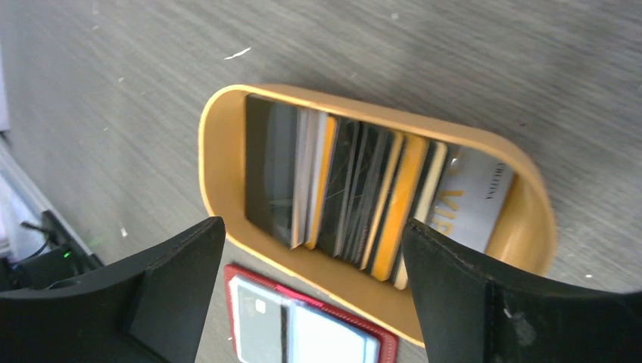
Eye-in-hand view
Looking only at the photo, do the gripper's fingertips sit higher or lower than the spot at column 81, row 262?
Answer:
Higher.
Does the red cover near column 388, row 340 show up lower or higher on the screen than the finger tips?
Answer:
Lower.
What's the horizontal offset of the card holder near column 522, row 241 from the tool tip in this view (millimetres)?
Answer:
right 96
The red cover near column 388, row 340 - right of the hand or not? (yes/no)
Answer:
Yes.
